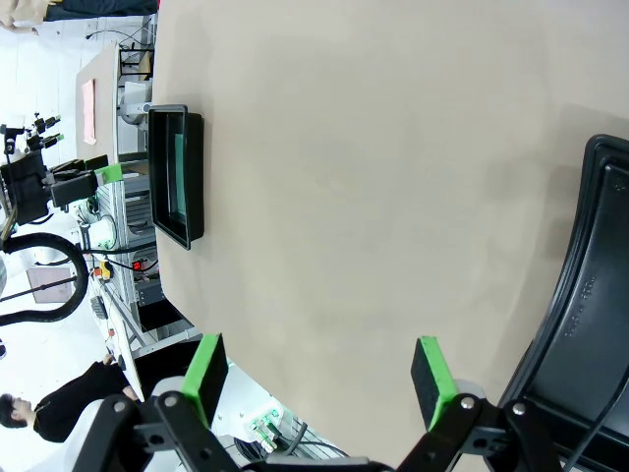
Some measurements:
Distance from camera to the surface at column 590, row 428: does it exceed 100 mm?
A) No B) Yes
B
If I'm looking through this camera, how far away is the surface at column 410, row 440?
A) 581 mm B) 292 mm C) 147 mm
B
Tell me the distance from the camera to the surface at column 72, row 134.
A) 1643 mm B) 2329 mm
B
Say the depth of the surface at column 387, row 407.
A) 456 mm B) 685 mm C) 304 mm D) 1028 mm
C
